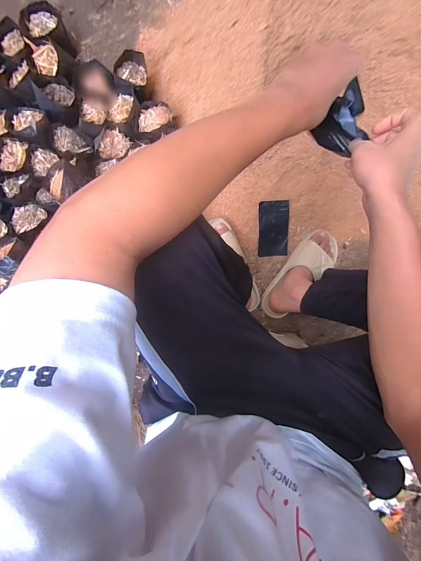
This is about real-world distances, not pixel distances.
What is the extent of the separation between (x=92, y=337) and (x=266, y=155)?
656 mm

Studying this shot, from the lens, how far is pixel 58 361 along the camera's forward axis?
0.382ft

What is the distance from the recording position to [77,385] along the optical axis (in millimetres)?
125

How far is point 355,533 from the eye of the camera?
232mm

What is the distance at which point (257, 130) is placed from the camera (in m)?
0.216

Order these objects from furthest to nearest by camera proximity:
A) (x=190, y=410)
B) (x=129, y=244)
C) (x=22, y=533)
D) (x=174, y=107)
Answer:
(x=174, y=107), (x=190, y=410), (x=129, y=244), (x=22, y=533)

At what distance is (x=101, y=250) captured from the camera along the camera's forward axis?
0.154 meters

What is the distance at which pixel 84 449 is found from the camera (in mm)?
123

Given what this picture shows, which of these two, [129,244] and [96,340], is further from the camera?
[129,244]

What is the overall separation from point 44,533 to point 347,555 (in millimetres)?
255

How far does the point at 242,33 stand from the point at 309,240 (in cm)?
48.0

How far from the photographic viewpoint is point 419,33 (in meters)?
0.511

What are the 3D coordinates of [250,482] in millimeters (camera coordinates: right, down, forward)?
(32, 168, 206)

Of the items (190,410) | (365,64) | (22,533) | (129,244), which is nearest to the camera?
(22,533)

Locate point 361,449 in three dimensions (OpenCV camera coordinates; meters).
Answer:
(0.209, 0.234, 0.352)

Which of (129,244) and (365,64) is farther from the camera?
(365,64)

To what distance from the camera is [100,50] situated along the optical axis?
27.37 inches

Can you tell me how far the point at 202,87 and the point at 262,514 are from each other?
0.792 meters

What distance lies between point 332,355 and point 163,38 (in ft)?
3.002

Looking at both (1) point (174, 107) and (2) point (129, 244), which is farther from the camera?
(1) point (174, 107)

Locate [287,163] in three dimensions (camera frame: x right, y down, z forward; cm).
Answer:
(19.7, -30.7, 63.9)

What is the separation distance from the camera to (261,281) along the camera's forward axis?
0.701 metres

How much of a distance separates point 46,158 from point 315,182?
2.369 ft
